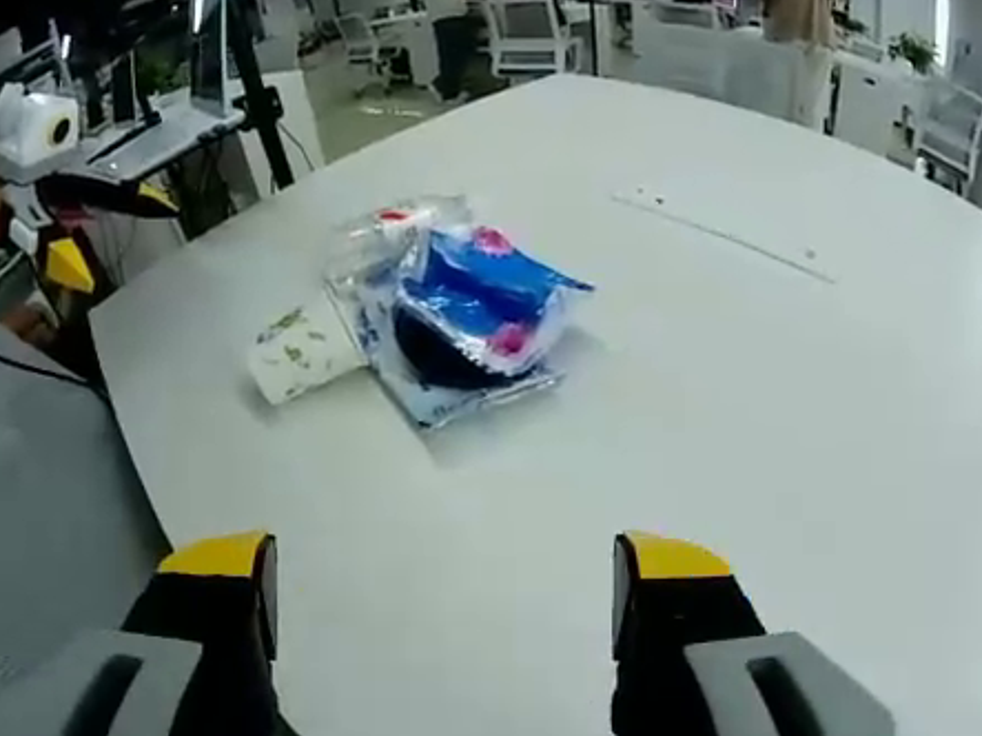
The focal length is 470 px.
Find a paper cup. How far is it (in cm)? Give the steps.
Pixel: (304, 349)
Opposite edges: (282, 320), (318, 383)
Span in pixels = sqrt((318 - 282)**2 + (383 - 320)**2) = 73 px
Real span ~ 5.5 cm
Depth = focal length * real span / span in pixels = 470 * 5.5 / 73 = 35.4 cm
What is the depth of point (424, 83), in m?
4.138
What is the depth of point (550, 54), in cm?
254.3
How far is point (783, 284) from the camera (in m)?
0.364
